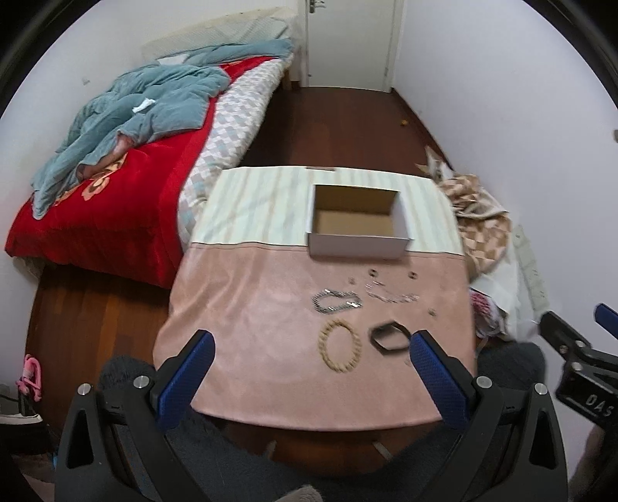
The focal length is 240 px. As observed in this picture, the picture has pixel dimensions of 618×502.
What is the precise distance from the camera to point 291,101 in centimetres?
170.0

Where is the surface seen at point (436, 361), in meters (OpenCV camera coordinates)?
(0.052, 0.041, 0.082)

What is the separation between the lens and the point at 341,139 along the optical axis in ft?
4.49

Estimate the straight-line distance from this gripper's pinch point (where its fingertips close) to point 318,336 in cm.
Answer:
24.5

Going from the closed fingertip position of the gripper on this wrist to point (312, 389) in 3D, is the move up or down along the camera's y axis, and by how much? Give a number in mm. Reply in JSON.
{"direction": "down", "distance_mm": 156}

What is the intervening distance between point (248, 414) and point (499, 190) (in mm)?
1183

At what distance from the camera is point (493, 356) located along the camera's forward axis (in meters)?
0.32

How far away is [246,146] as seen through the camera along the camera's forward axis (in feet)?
2.23

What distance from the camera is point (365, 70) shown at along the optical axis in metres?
1.71

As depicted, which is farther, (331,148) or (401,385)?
(331,148)

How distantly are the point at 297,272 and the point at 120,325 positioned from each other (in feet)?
3.02

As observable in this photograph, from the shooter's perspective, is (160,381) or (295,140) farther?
(295,140)

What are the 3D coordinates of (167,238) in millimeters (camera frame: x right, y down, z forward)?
(-342, -56, 485)

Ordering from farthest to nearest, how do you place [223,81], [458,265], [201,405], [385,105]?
[385,105], [223,81], [458,265], [201,405]

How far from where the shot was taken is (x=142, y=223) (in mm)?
463

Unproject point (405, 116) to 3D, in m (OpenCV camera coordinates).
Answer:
(0.799, -1.234, 1.616)

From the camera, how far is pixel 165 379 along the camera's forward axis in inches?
2.67

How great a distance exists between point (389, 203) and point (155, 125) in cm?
77.6

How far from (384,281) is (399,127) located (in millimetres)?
1605

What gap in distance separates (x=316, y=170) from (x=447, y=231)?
1.120 feet

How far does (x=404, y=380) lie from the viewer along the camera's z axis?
32.2 cm

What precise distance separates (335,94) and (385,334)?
2.21 m

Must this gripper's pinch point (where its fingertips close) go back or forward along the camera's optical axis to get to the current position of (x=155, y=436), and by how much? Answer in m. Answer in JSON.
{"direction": "back", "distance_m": 0.089}

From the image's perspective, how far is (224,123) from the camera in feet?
2.15

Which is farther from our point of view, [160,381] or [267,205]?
[267,205]

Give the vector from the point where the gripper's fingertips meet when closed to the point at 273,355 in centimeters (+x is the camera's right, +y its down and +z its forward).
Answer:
(-5.9, 11.1, 21.4)

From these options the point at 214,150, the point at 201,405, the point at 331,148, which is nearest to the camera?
the point at 201,405
